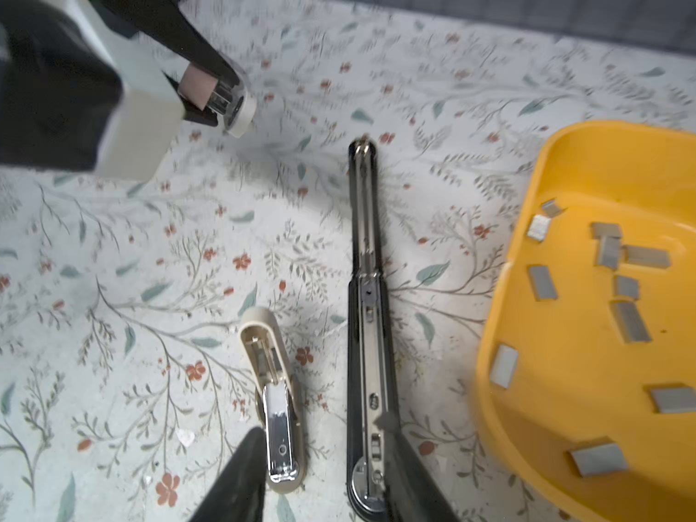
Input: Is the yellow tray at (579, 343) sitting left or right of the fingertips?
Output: right
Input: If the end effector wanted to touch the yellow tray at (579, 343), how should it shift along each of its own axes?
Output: 18.0cm to the right, then 5.4cm down, then 10.8cm forward
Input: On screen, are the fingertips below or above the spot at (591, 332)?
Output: below
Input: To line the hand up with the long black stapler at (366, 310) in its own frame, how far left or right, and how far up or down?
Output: 3.2cm to the right, then 3.9cm down
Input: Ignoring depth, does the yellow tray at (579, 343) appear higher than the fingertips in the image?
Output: yes
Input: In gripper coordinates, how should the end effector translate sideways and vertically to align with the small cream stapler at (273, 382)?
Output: 3.4cm to the left, then 7.2cm down
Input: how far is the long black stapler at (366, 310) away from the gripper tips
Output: roughly 13.4cm
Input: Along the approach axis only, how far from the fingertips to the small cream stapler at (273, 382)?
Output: roughly 9.5cm
